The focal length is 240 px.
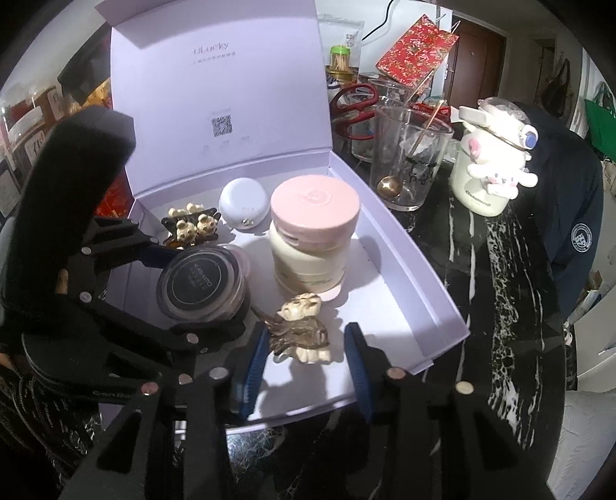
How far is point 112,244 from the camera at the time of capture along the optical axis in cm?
11.4

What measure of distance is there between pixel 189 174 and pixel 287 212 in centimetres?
15.3

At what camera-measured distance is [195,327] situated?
0.118m

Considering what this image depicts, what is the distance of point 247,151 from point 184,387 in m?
0.217

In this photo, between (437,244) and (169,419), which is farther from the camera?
(437,244)

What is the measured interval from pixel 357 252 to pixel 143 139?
0.245m

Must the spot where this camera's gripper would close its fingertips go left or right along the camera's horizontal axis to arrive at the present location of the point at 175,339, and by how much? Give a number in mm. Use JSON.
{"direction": "left", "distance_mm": 66}

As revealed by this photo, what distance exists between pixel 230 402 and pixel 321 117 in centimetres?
25.3

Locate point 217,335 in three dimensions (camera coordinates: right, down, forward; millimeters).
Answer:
(-52, 42, 130)

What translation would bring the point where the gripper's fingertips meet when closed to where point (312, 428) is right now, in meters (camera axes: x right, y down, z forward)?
(0.004, 0.072, 0.002)

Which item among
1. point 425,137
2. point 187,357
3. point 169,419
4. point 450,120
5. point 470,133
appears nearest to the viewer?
point 169,419

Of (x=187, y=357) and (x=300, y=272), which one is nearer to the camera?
(x=187, y=357)

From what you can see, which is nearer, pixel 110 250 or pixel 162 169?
pixel 110 250

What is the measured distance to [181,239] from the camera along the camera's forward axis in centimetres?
18.5

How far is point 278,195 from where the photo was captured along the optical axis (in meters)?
0.130

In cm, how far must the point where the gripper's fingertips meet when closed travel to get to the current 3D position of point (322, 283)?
3.9

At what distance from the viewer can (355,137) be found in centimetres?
26.7

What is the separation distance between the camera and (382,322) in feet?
0.573

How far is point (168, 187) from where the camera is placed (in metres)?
0.205

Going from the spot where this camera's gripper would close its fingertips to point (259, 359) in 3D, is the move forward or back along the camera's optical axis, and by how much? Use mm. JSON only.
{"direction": "back", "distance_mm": 36}

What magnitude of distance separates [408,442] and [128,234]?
199 mm

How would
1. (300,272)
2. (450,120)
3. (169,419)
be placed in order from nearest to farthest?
(169,419), (300,272), (450,120)

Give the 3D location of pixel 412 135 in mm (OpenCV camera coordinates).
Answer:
(101, -123, 182)

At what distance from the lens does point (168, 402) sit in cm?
5.7

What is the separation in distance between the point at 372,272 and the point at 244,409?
16.5 centimetres

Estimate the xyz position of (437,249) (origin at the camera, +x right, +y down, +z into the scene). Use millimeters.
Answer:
(141, -17, 225)

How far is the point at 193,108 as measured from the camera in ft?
0.563
